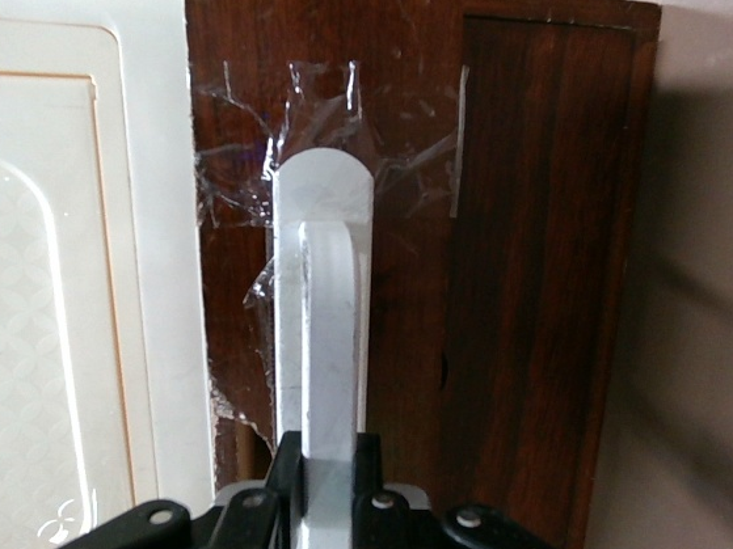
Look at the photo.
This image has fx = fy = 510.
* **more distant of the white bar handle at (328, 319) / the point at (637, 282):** the point at (637, 282)
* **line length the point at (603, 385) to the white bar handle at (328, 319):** 8.2in
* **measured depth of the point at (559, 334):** 10.5in
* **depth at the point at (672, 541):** 9.4in
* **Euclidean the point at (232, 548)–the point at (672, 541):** 9.3in
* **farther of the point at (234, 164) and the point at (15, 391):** the point at (15, 391)
